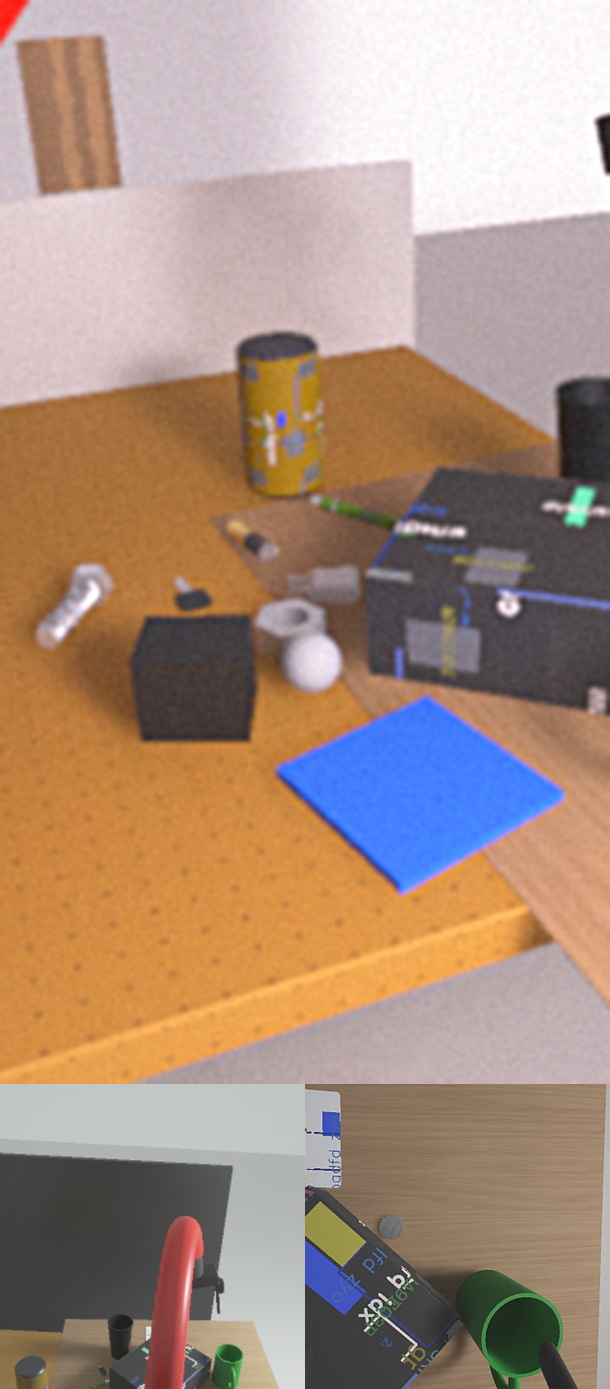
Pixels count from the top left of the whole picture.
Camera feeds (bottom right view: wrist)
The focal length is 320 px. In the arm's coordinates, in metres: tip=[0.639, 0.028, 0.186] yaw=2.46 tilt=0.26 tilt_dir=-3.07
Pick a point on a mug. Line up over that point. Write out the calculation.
Mug: pixel (507, 1325)
Where the gripper would land: (408, 1290)
Error right in the picture ≈ 0.105 m
Error up in the picture ≈ -0.058 m
Picture right, in the arm's axes = (cos(yaw), sin(yaw)) = (cos(2.46), sin(2.46)) = (-0.777, 0.630)
Picture up, in the arm's axes = (-sin(yaw), cos(yaw)) = (-0.630, -0.777)
Move = error right × picture right + error up × picture up = 0.105 × (-0.777, 0.630) + (-0.058) × (-0.630, -0.777) = (-0.045, 0.111) m
Target = tip + move = (0.639, 0.028) + (-0.045, 0.111) = (0.594, 0.139) m
Length of the move = √((-0.045)² + 0.111²) = 0.120 m
Lined up already (within 0.02 m)? 0.120 ≥ 0.02, so no
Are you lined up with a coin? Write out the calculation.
Coin: pixel (391, 1227)
Where the gripper would land: (408, 1290)
Error right in the picture ≈ -0.010 m
Error up in the picture ≈ 0.044 m
Picture right, in the arm's axes = (cos(yaw), sin(yaw)) = (cos(2.46), sin(2.46)) = (-0.777, 0.630)
Picture up, in the arm's axes = (-sin(yaw), cos(yaw)) = (-0.630, -0.777)
Move = error right × picture right + error up × picture up = -0.010 × (-0.777, 0.630) + 0.044 × (-0.630, -0.777) = (-0.020, -0.040) m
Target = tip + move = (0.639, 0.028) + (-0.020, -0.040) = (0.619, -0.012) m
Length of the move = √((-0.020)² + (-0.040)²) = 0.045 m
Lined up (within 0.02 m)? 0.045 ≥ 0.02, so no
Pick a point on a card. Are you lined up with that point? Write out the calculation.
Card: pixel (308, 1138)
Where the gripper would land: (408, 1290)
Error right in the picture ≈ -0.081 m
Error up in the picture ≈ 0.127 m
Picture right, in the arm's axes = (cos(yaw), sin(yaw)) = (cos(2.46), sin(2.46)) = (-0.777, 0.630)
Picture up, in the arm's axes = (-sin(yaw), cos(yaw)) = (-0.630, -0.777)
Move = error right × picture right + error up × picture up = -0.081 × (-0.777, 0.630) + 0.127 × (-0.630, -0.777) = (-0.017, -0.150) m
Target = tip + move = (0.639, 0.028) + (-0.017, -0.150) = (0.622, -0.122) m
Length of the move = √((-0.017)² + (-0.150)²) = 0.151 m
Lined up (within 0.02 m)? 0.151 ≥ 0.02, so no
